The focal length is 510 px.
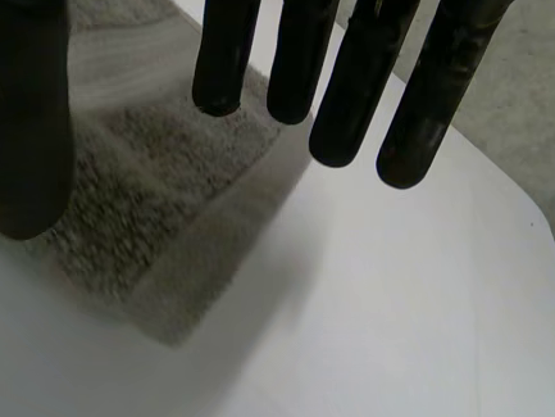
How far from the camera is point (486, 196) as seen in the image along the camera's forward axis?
0.496m

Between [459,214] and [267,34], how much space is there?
219 millimetres

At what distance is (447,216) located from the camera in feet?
1.234

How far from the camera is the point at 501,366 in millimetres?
275

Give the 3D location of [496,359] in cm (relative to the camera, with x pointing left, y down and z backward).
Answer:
(-11.5, 8.0, -27.6)

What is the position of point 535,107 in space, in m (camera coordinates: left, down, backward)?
(-0.296, -0.117, -0.605)

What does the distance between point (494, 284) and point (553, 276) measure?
0.481ft

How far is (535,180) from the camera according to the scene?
0.638 m

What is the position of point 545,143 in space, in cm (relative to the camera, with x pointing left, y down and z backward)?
(-31.4, -7.7, -61.8)

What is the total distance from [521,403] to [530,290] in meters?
0.147

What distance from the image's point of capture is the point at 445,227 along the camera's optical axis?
0.356 m

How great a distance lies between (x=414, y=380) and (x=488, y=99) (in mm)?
489

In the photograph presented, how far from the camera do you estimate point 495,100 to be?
2.014 feet

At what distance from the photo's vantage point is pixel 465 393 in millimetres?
234

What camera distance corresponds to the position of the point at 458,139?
0.601 meters

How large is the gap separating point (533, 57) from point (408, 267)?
42.6cm

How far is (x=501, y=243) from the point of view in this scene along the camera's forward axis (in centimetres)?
42.3
